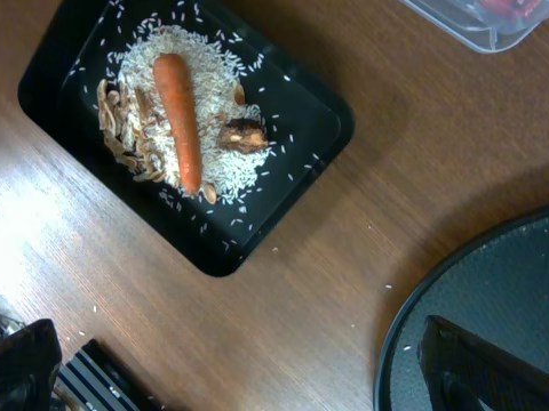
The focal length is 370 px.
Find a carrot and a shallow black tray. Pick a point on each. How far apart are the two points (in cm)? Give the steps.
Carrot: pixel (170, 72), depth ≈ 31.8 cm
Shallow black tray: pixel (70, 66), depth ≈ 37.2 cm
Offset across the image ≈ 11.5 cm
Depth offset = 37.2 - 31.8 = 5.4 cm
Distance = √(offset across the image² + depth offset²) = √(11.5² + 5.4²) = 12.7 cm
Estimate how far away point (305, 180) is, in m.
0.333
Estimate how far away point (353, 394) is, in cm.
35.9
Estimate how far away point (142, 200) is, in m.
0.367
